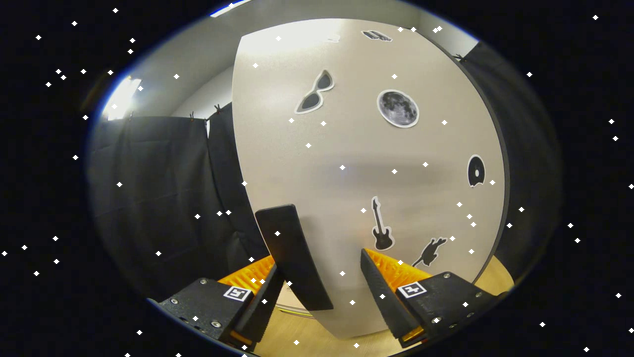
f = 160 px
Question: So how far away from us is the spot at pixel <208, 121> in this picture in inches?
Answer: Approx. 43.4 inches.

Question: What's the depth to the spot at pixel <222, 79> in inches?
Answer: Approx. 43.8 inches.

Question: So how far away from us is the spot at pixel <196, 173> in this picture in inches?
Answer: Approx. 39.1 inches.

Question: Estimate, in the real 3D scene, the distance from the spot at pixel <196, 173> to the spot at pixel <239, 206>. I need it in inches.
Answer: Approx. 19.0 inches.

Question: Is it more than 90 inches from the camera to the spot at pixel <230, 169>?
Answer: No.

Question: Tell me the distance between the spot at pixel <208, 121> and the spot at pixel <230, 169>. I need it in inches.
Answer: Approx. 26.0 inches.

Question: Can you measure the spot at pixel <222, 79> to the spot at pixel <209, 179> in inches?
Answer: Approx. 49.9 inches.

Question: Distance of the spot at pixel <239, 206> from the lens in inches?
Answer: Approx. 40.7 inches.

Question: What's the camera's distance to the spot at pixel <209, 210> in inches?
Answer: Approx. 39.7 inches.

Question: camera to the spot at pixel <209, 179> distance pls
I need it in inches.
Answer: Approx. 42.1 inches.

